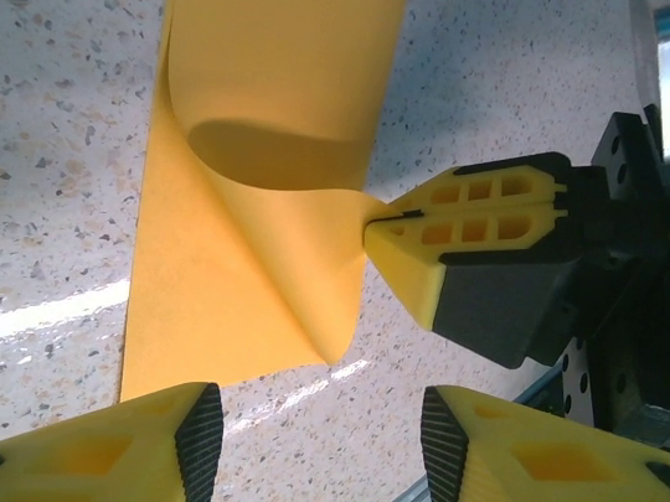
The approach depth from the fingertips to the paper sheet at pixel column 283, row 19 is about 10.3 cm.
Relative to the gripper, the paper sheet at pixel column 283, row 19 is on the left.
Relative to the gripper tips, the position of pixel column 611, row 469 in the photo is lower.
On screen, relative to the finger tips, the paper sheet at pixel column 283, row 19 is higher.
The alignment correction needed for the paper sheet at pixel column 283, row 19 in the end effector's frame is 1.3 cm left and 6.2 cm up.
